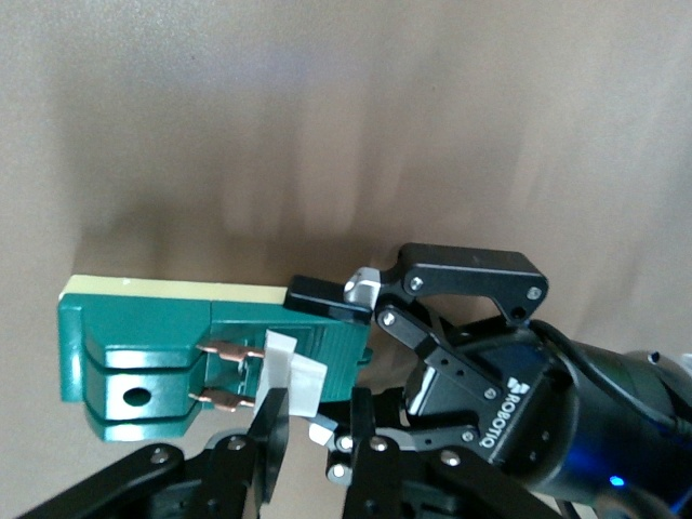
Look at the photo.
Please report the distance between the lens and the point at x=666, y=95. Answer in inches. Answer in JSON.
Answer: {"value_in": 9}
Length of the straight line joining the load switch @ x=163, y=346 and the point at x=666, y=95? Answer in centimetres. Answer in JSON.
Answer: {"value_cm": 27}
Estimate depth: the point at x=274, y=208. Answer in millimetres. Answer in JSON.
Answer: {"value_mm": 178}
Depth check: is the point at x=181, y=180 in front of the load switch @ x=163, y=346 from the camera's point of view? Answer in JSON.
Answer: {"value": false}
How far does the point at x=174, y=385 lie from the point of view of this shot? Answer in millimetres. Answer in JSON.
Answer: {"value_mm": 145}
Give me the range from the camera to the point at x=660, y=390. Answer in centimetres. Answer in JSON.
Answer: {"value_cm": 18}
